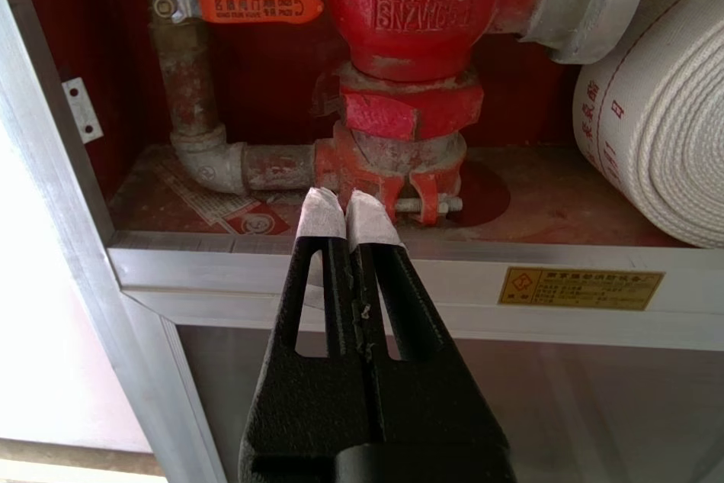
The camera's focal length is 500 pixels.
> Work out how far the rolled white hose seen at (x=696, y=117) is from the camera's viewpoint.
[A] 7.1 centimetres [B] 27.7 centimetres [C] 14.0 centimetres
B
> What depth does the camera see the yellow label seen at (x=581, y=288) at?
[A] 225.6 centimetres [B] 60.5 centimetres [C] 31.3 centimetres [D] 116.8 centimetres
C
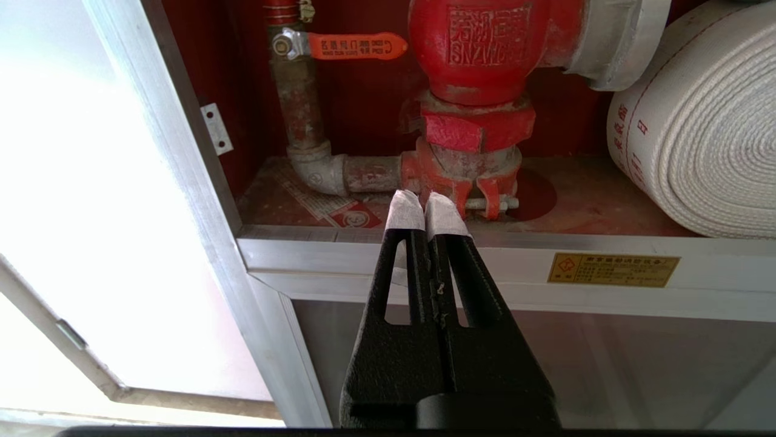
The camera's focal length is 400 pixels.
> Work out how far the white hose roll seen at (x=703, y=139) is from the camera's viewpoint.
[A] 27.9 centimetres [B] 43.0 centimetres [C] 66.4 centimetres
A
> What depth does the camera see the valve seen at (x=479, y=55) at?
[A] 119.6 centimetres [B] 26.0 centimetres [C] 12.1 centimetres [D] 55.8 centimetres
B
